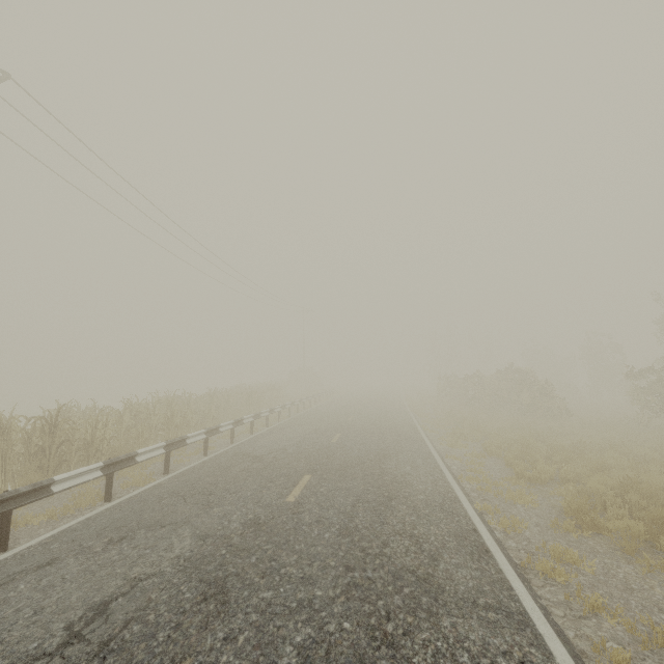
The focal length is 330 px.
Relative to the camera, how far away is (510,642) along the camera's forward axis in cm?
339

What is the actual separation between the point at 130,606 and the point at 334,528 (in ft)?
9.85

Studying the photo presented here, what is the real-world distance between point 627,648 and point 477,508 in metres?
3.48

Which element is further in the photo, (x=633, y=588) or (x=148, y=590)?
(x=633, y=588)

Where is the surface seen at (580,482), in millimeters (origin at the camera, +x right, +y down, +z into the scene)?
(6958, 4227, 9297)

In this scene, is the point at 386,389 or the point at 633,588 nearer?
the point at 633,588

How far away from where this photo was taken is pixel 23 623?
11.4 feet

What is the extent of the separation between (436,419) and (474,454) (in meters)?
9.07

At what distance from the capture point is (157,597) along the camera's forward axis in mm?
3865

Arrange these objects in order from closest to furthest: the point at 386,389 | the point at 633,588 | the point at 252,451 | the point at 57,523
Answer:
the point at 633,588 → the point at 57,523 → the point at 252,451 → the point at 386,389

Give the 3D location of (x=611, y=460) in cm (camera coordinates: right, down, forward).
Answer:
(849, 389, 1008)

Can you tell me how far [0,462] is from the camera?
7.87 m

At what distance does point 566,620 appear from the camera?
3.93 meters

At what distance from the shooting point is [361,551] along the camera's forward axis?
4938 mm

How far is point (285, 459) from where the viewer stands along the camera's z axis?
32.9ft

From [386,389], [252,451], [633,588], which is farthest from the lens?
[386,389]

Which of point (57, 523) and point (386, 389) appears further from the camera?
point (386, 389)

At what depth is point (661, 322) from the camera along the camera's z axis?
2291 centimetres

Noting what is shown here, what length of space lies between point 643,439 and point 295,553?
17.2m

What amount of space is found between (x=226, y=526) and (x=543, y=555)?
17.2 ft
